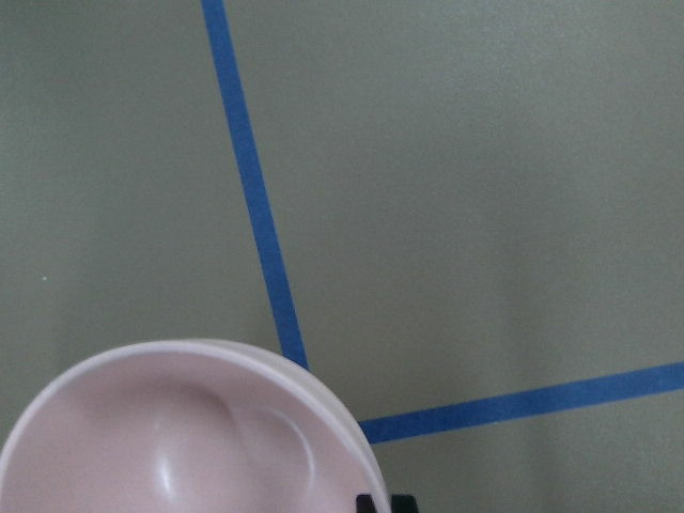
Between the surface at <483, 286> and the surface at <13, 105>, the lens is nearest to the surface at <483, 286>.
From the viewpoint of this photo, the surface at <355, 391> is 8.2 inches away.
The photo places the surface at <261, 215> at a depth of 8.5 inches.
